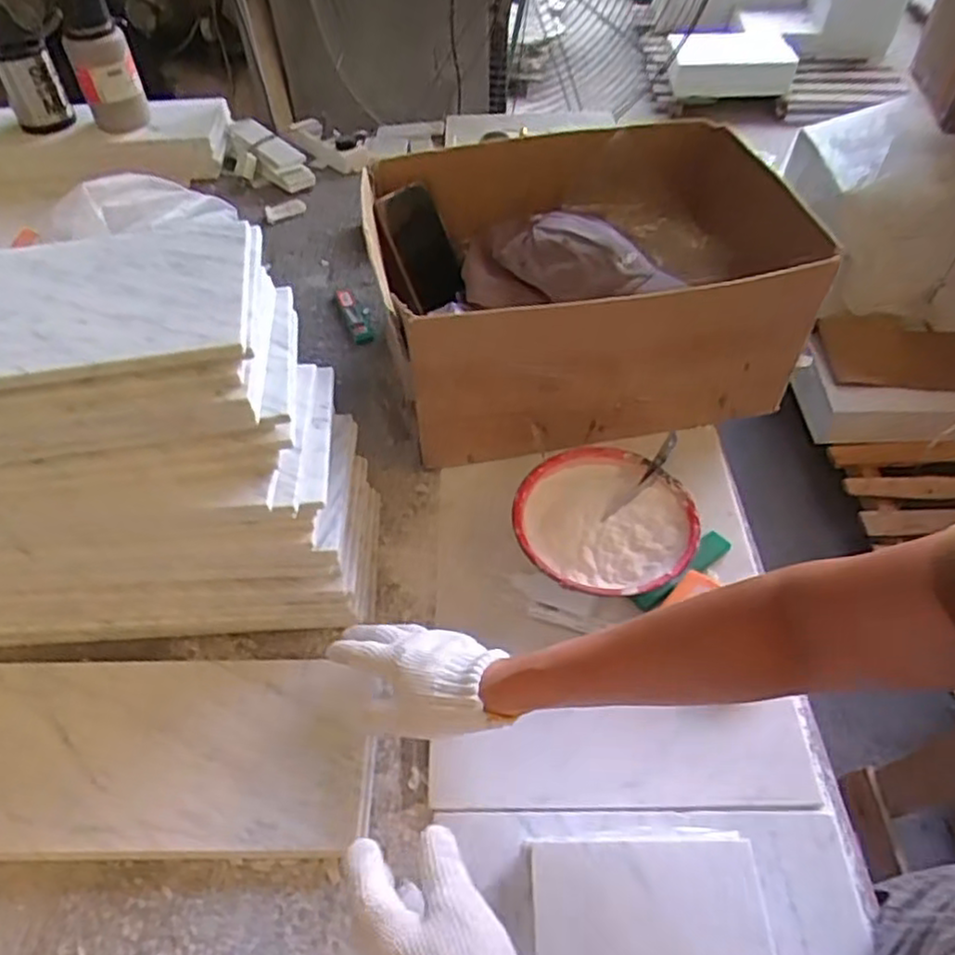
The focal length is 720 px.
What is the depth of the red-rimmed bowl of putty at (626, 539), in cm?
67.3
